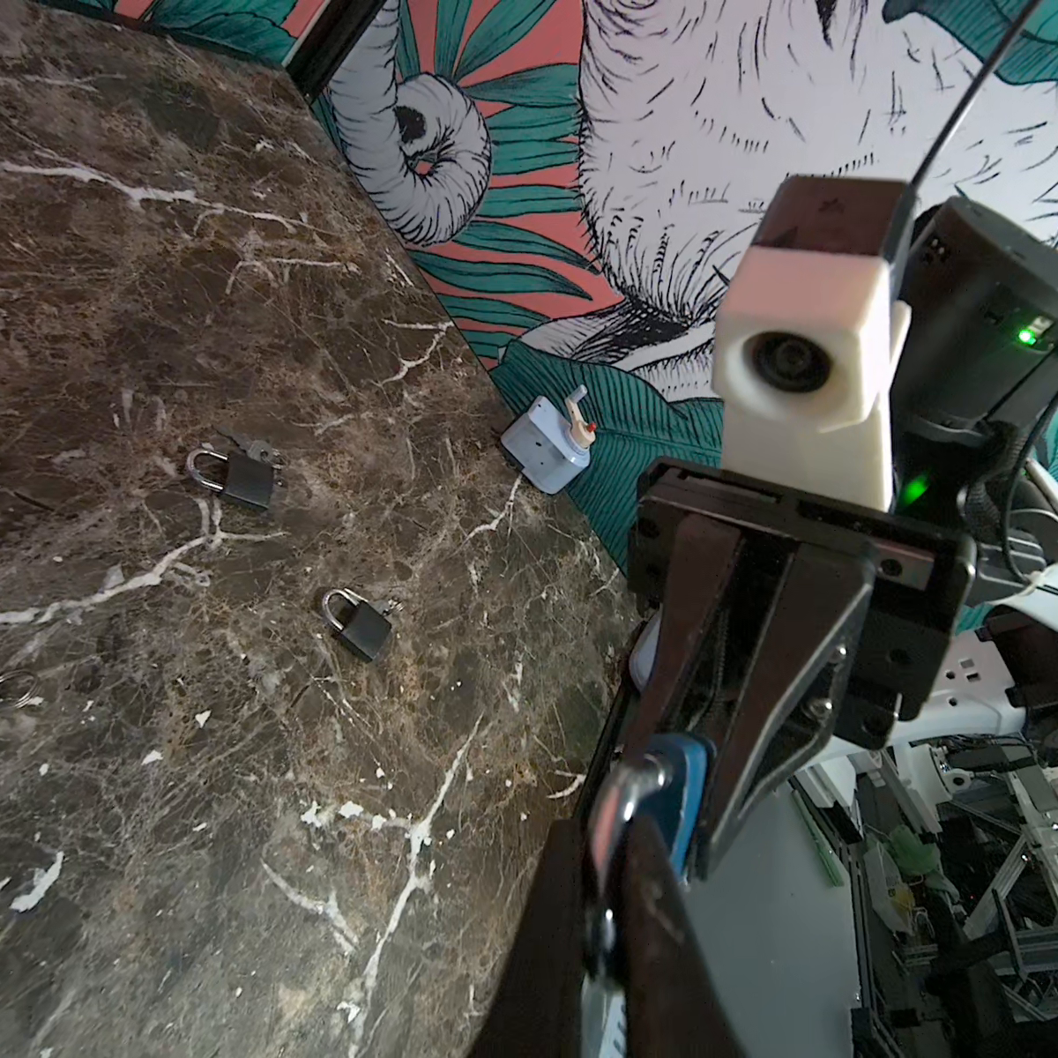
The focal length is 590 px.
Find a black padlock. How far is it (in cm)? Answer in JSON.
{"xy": [361, 629], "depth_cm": 40.9}
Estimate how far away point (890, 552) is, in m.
0.172
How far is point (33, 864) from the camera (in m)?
0.248
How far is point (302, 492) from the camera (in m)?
0.431
